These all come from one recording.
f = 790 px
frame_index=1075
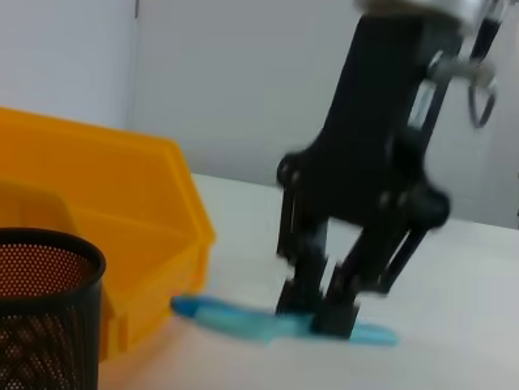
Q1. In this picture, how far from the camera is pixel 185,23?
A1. It's roughly 34 inches from the lens.

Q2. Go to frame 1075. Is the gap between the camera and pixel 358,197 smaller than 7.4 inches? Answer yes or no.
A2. no

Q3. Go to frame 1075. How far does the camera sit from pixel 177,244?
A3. 21 inches or so.

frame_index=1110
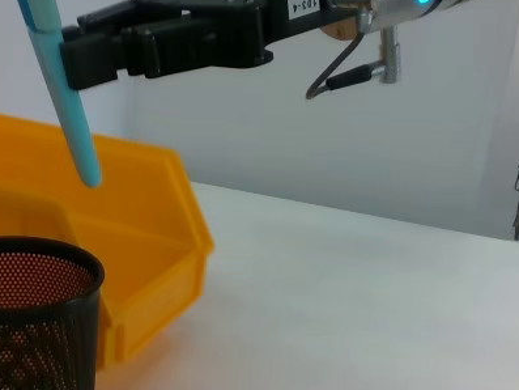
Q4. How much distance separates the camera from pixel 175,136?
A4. Looks like 35 inches.

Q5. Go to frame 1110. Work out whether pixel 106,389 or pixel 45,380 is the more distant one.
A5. Pixel 106,389 is further away.

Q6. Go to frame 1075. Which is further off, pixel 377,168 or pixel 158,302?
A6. Pixel 158,302 lies farther out.

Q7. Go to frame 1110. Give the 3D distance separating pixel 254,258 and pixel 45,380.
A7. My estimate is 14 inches.

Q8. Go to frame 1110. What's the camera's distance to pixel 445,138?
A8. Roughly 33 inches from the viewpoint.

